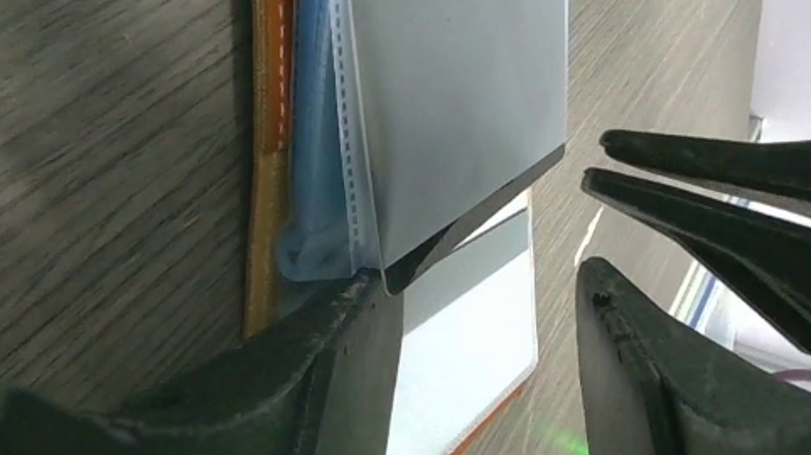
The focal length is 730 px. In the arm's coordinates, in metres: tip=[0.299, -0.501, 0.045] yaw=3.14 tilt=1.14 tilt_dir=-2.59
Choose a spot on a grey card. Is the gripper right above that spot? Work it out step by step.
Grey card: at (457, 22)
Going straight down, the gripper lands at: (447, 252)
Gap right in the image ≈ 0.005 m
Gap up in the image ≈ 0.047 m
Image right, in the arm's axes = (cos(yaw), sin(yaw)) = (cos(3.14), sin(3.14)) = (-1.000, 0.002)
Image up, in the arm's axes = (-sin(yaw), cos(yaw)) = (-0.002, -1.000)
Move = gap right × image right + gap up × image up = 0.005 × (-1.000, 0.002) + 0.047 × (-0.002, -1.000) = (-0.005, -0.047) m
Target = tip + move = (0.299, -0.501) + (-0.005, -0.047) = (0.294, -0.548) m
Length of the move = √((-0.005)² + (-0.047)²) = 0.047 m
Lined up (within 0.02 m)? 0.047 ≥ 0.02, so no
